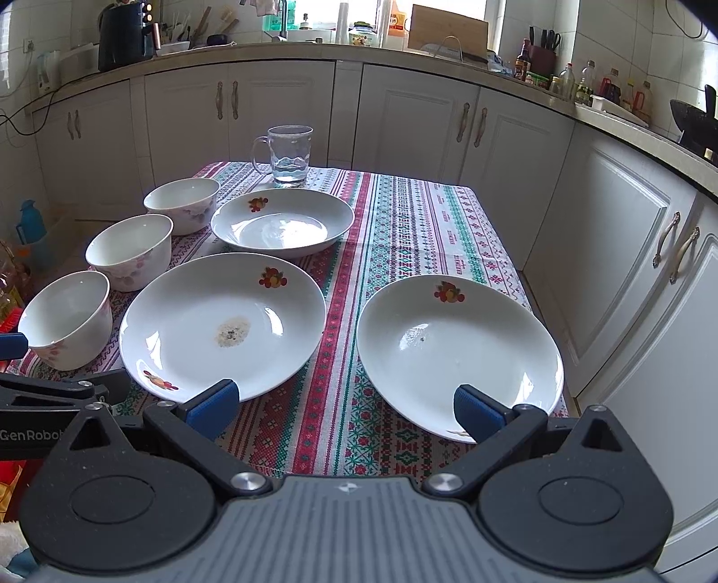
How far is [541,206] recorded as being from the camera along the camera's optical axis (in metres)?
1.08

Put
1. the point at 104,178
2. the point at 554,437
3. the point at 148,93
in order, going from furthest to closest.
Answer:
1. the point at 104,178
2. the point at 148,93
3. the point at 554,437

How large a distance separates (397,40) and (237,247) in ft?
4.56

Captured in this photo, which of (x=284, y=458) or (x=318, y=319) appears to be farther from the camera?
(x=318, y=319)

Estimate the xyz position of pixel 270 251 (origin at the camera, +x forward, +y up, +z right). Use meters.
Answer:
(0.343, 0.060, -0.081)

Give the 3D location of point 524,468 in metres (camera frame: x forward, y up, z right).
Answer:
(0.055, -0.032, 0.036)

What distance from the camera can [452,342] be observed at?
11.88 inches

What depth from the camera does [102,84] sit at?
33.79 inches

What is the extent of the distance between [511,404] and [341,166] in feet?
3.45

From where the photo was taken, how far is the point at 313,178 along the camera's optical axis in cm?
60.1

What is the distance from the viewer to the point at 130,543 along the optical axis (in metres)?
0.03

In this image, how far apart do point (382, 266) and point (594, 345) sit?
2.455 feet

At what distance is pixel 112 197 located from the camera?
1238 millimetres

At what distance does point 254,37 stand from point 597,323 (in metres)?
1.78

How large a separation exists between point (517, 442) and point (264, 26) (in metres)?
1.75

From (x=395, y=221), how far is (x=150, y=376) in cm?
39.3

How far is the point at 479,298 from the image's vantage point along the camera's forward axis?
324 millimetres

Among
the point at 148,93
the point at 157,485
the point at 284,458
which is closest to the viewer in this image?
the point at 157,485

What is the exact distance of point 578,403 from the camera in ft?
2.56

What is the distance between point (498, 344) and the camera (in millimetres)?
300

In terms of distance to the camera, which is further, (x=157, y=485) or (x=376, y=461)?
(x=376, y=461)

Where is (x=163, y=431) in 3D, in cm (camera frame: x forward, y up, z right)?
(7.1, -3.1, -4.7)

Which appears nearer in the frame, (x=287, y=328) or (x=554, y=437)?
(x=554, y=437)
